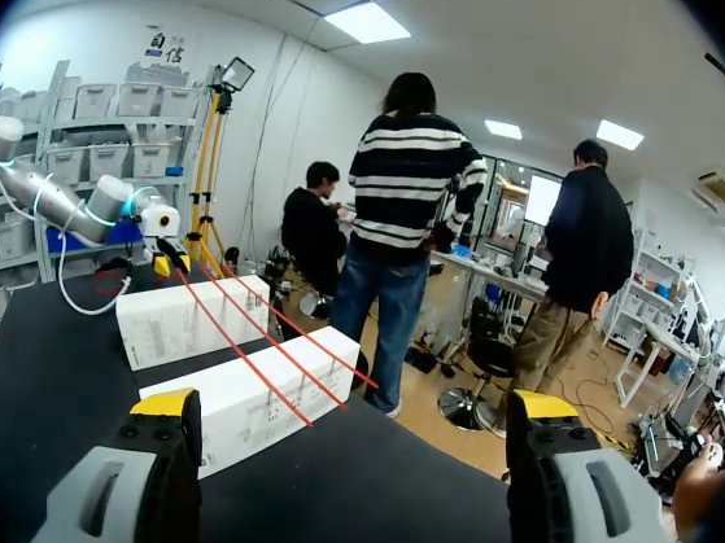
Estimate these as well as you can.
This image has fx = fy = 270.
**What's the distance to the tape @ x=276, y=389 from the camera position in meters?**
0.25

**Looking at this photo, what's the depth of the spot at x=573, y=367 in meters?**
1.99

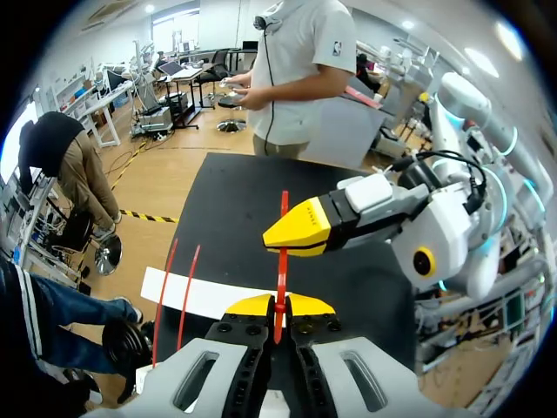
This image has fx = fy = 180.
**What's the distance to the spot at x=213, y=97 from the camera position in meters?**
2.38

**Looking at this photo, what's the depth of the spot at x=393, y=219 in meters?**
0.14

